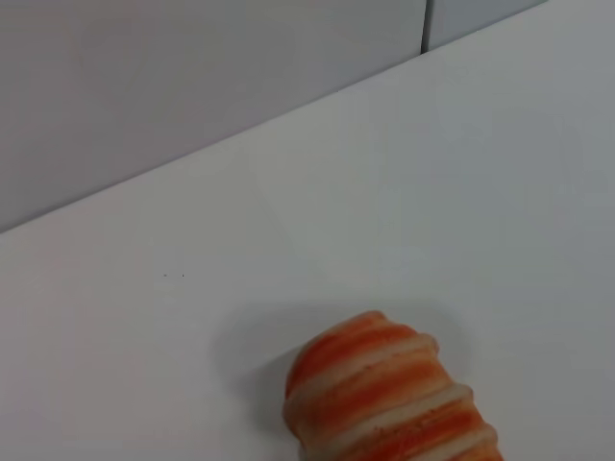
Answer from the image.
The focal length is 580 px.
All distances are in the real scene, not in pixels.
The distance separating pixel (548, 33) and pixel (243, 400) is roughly 10.2 inches.
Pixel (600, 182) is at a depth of 10.9 inches.
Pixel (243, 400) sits 9.4 inches from the camera.
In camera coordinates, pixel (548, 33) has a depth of 13.0 inches.
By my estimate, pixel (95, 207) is 11.7 inches from the camera.
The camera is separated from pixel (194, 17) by 9.9 inches.
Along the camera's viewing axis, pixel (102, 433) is 9.4 inches out.
